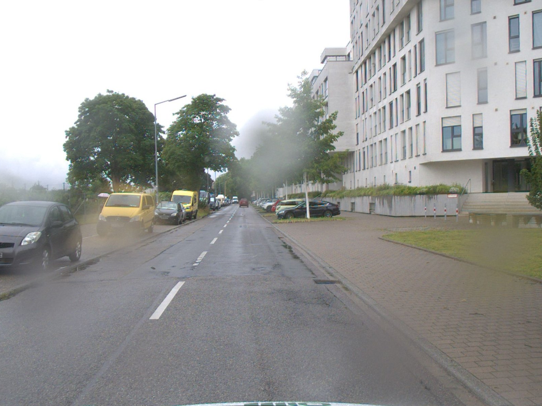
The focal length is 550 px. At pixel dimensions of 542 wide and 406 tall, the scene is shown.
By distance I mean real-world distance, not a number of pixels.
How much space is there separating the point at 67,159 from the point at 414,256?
67798mm

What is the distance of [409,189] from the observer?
3718cm

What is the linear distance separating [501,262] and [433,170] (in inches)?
1235

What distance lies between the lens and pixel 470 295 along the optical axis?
26.3 feet

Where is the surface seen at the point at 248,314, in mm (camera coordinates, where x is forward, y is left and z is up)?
(6957, 285, -1358)

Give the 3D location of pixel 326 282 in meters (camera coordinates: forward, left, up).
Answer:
(9.92, -1.01, -1.37)

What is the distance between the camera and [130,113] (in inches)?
2898

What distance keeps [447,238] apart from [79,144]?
6377 centimetres

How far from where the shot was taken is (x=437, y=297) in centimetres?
801

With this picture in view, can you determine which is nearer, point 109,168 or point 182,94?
point 182,94

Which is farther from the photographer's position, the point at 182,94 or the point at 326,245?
the point at 182,94

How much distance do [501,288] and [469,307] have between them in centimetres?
141

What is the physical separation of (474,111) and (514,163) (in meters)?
4.47

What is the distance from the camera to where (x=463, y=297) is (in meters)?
7.82

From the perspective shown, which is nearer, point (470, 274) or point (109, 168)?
point (470, 274)

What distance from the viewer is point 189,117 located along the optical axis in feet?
203

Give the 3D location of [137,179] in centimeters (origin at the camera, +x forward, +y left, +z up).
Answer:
(7741, 1900, 314)

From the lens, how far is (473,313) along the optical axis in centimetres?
686

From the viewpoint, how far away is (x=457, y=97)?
38.2 metres

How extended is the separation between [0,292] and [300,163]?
28.8 m

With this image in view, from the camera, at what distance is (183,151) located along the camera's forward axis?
61.1 meters

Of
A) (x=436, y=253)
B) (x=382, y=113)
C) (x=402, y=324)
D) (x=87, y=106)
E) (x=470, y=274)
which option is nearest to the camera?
(x=402, y=324)

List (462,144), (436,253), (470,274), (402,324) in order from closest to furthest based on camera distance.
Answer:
(402,324) → (470,274) → (436,253) → (462,144)
